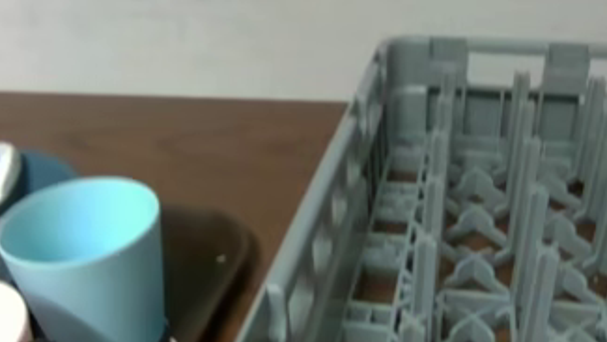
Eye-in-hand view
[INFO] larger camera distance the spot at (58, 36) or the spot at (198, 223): spot at (58, 36)
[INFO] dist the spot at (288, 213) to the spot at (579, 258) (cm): 20.4
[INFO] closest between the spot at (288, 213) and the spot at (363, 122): spot at (363, 122)
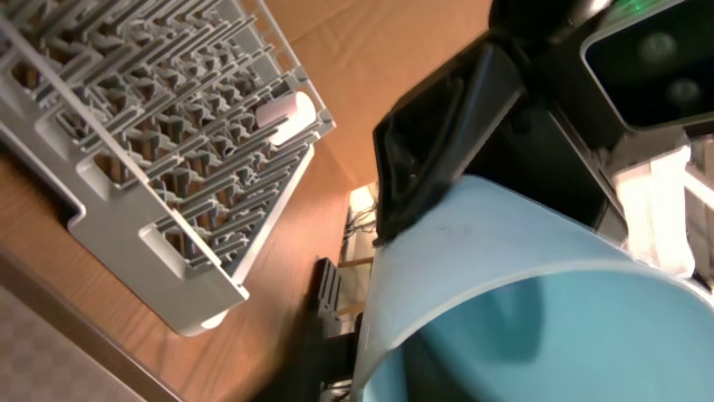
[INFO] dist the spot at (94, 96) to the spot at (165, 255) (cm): 19.2
